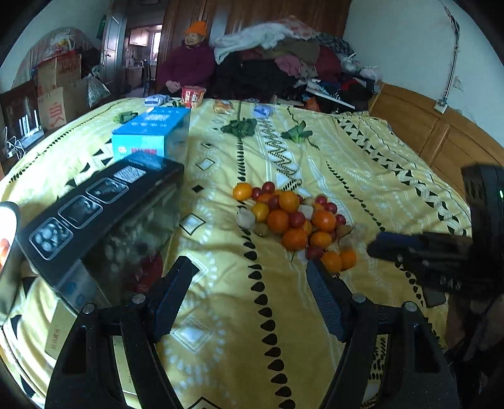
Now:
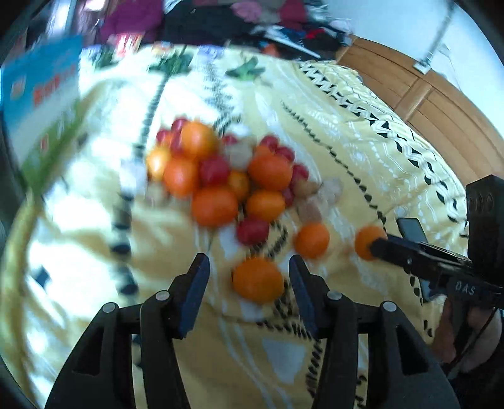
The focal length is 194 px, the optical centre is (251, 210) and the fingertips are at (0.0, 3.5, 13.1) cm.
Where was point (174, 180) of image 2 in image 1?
[276, 224]
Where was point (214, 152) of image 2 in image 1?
[296, 208]
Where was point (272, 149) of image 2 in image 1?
[323, 206]
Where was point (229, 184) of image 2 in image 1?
[302, 227]
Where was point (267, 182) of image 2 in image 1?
[322, 227]
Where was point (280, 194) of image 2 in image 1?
[329, 234]
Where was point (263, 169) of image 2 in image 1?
[319, 219]
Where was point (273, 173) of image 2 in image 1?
[325, 222]
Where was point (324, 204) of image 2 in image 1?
[355, 239]
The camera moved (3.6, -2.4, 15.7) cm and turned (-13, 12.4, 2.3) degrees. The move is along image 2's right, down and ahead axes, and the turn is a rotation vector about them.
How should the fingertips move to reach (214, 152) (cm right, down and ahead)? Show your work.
Match in image 1: (296, 208)
Lens distortion: small
Corrected for the turn = (296, 208) rotated by (13, -12.4, -2.3) degrees = (253, 163)
Parallax in x = 253 - 214 = 39 px
Pixels from centre = 253 - 251 = 2 px
Depth = (focal length × move right - pixels from centre × move ahead) / parallax = (194 × 3.6 - 2 × 15.7) / 39 = (698.4 - 31.4) / 39 = 667 / 39 = 17.1 cm
Right of the camera ≈ -3.5 cm
Down from the camera ≈ -5.3 cm
Offset = (right, down, depth) - fingertips = (-3.5, -5.3, 17.1) - (0.0, 3.5, 13.1) = (-3.5, -8.8, 4.0) cm
Would the fingertips close on that exact spot? no
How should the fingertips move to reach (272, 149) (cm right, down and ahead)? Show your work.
Match in image 1: (323, 206)
Lens distortion: too large to triangulate
Depth by eye ≈ 25.9 cm
Right of the camera ≈ 2.8 cm
Down from the camera ≈ -8.3 cm
Offset = (right, down, depth) - fingertips = (2.8, -8.3, 25.9) - (0.0, 3.5, 13.1) = (2.8, -11.8, 12.8) cm
Would the fingertips close on that exact spot? no
